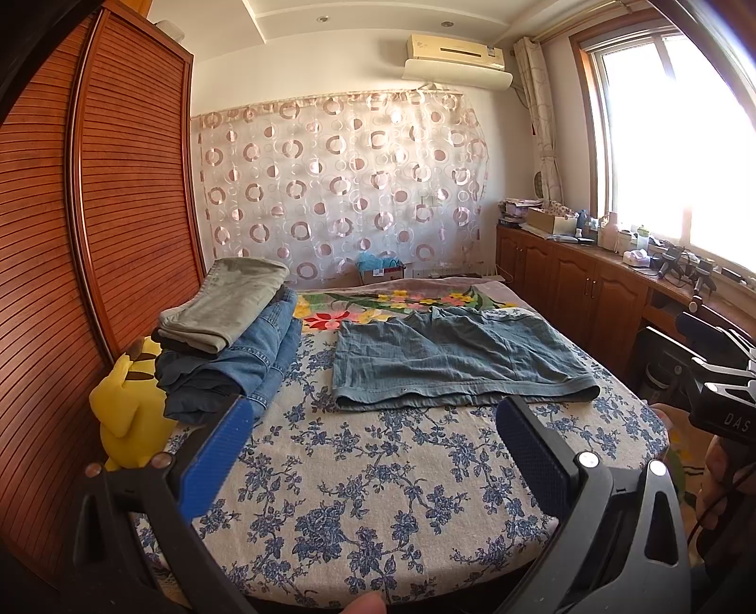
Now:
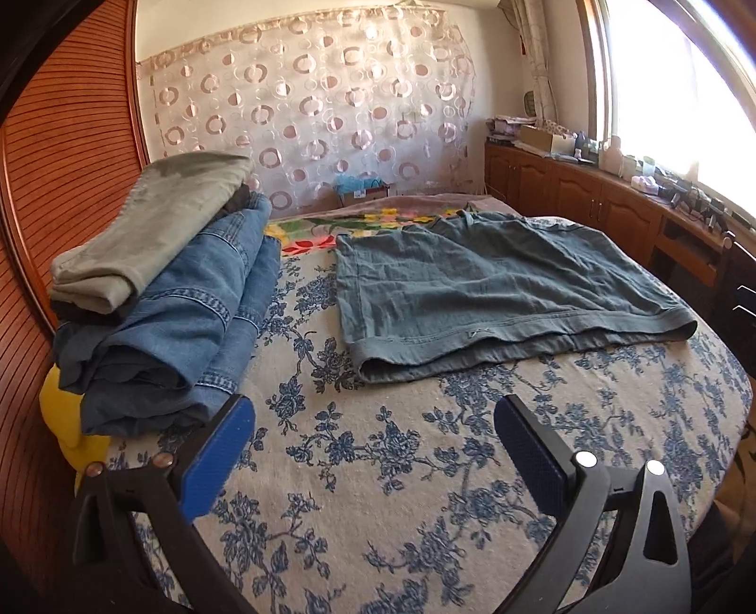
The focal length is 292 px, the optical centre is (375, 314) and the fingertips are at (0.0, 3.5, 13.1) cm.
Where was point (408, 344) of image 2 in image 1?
[366, 392]
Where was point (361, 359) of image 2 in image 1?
[336, 396]
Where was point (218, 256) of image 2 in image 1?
[265, 332]
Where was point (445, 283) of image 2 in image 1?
[400, 359]
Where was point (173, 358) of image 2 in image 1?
[240, 381]
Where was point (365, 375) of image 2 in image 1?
[338, 405]
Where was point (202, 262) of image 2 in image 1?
[257, 334]
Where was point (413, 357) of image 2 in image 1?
[366, 399]
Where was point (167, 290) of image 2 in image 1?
[239, 347]
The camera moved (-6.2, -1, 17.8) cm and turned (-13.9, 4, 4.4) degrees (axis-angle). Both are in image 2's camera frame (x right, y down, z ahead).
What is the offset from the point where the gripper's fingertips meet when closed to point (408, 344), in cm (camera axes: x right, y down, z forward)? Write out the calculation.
Same point in image 1: (366, 392)
Lens distortion: small
Without the rotation = (366, 392) rotated by (13.9, -4, -4.4) degrees = (349, 321)
Parallax in x = 349 - 408 = -59 px
Pixels from centre = 349 - 375 = -26 px
Depth = (focal length * move right - pixels from centre * move ahead) / parallax = (292 * (-6.2) - (-26) * 17.8) / (-59) = (-1810.4 - (-462.8)) / (-59) = -1347.6 / (-59) = 22.8 cm
Right of the camera = (x - centre x) * depth / focal length = (408 - 375) * 22.8 / 292 = 2.6 cm
Down from the camera = (y - centre y) * depth / focal length = (344 - 314) * 22.8 / 292 = 2.3 cm
From the fingertips = (right, down, depth) - fingertips = (2.6, 2.3, 22.8) - (0.0, 3.5, 13.1) = (2.6, -1.2, 9.7) cm
Between the fingers? no
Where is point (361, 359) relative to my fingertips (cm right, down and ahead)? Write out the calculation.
Same point in image 1: (336, 396)
Lens distortion: small
Without the rotation = (336, 396) rotated by (13.9, -4, -4.4) degrees = (320, 327)
Parallax in x = 320 - 361 = -41 px
Pixels from centre = 320 - 375 = -55 px
Depth = (focal length * move right - pixels from centre * move ahead) / parallax = (292 * (-6.2) - (-55) * 17.8) / (-41) = (-1810.4 - (-979)) / (-41) = -831.4 / (-41) = 20.3 cm
Right of the camera = (x - centre x) * depth / focal length = (361 - 375) * 20.3 / 292 = -1.0 cm
Down from the camera = (y - centre y) * depth / focal length = (359 - 314) * 20.3 / 292 = 3.1 cm
From the fingertips = (right, down, depth) - fingertips = (-1.0, 3.1, 20.3) - (0.0, 3.5, 13.1) = (-1.0, -0.4, 7.2) cm
Between the fingers? no
